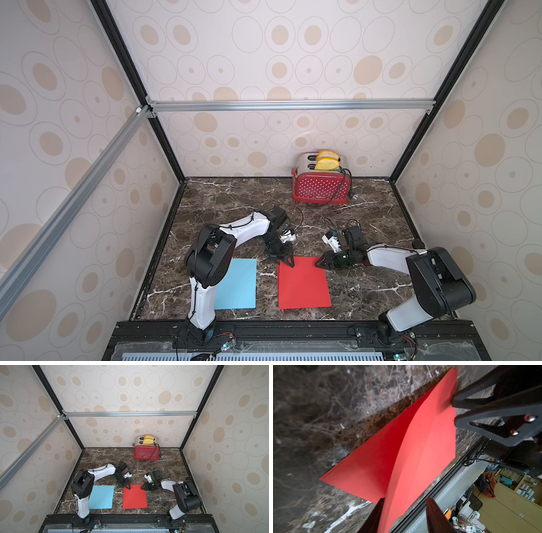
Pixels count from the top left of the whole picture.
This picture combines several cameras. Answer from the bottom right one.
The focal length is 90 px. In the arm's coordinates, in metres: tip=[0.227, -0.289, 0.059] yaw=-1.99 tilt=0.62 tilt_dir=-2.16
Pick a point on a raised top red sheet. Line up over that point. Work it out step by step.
Raised top red sheet: at (426, 452)
Where the gripper would land: (386, 472)
Offset right in the picture: about 0.077 m
Offset up in the picture: about 0.000 m
Picture right, in the arm's axes = (cos(yaw), sin(yaw)) = (cos(-1.99), sin(-1.99)) = (-0.407, -0.913)
Picture up, in the arm's axes = (-sin(yaw), cos(yaw)) = (0.913, -0.407)
Move = offset right * picture right + offset up * picture up = 0.077 * (-0.407, -0.913) + 0.000 * (0.913, -0.407) = (-0.031, -0.070) m
Goal = tip + move = (0.227, -0.289) + (-0.031, -0.070) = (0.196, -0.359) m
Length of the move = sqrt((-0.031)^2 + (-0.070)^2) = 0.077 m
Lined up to begin with (within 0.02 m)? 0.077 >= 0.02, so no
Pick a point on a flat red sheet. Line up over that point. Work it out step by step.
Flat red sheet: at (363, 466)
Where the gripper would land: (386, 472)
Offset right in the picture: about -0.024 m
Offset up in the picture: about 0.023 m
Picture right, in the arm's axes = (cos(yaw), sin(yaw)) = (cos(-1.99), sin(-1.99)) = (-0.407, -0.913)
Picture up, in the arm's axes = (-sin(yaw), cos(yaw)) = (0.913, -0.407)
Move = offset right * picture right + offset up * picture up = -0.024 * (-0.407, -0.913) + 0.023 * (0.913, -0.407) = (0.031, 0.013) m
Goal = tip + move = (0.227, -0.289) + (0.031, 0.013) = (0.258, -0.276) m
Length of the move = sqrt(0.031^2 + 0.013^2) = 0.034 m
Lined up to begin with (within 0.02 m)? 0.034 >= 0.02, so no
